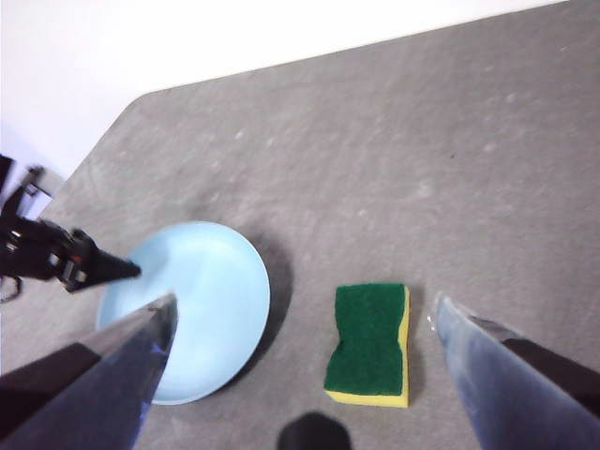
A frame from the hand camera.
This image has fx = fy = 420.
line length the plate at (192,309) to the sponge at (368,342)	24.3 cm
depth offset the sponge at (368,342) relative to the surface at (60,353)	27.2 cm
camera proximity the plate at (192,309) vs the surface at (133,76)	the plate at (192,309)
the surface at (94,405) distance to camera	8.6 cm
camera depth of the surface at (126,190)	77.3 cm
camera range gap the surface at (523,246) over the surface at (374,395)	5.4 cm
viewer distance to the surface at (492,82)	54.0 cm
